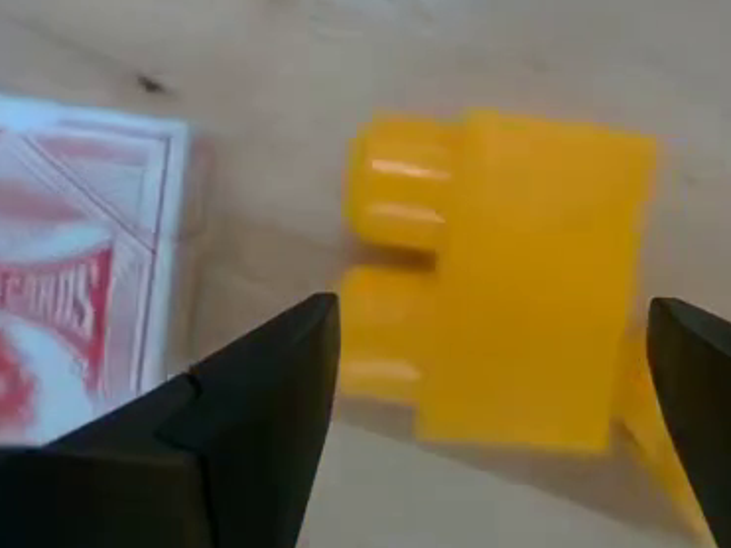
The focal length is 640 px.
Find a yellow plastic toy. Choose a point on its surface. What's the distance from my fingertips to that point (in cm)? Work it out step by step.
Where the fingertips would meet: at (496, 320), depth ~ 10.9 cm
Yellow plastic toy: at (503, 192), depth ~ 12.2 cm
Forward = object depth - fingertip depth = 12.2 - 10.9 = 1.3 cm
Right of the fingertips ~ 0.3 cm
Down from the fingertips ~ -2.2 cm
Total distance = sqrt(forward**2 + right**2 + down**2) = sqrt(1.3**2 + 0.3**2 + (-2.2)**2) = 2.6 cm
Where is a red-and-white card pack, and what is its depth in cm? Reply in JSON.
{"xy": [4, 200], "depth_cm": 12.4}
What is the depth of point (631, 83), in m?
0.15
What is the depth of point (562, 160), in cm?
12.1
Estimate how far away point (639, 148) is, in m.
0.12
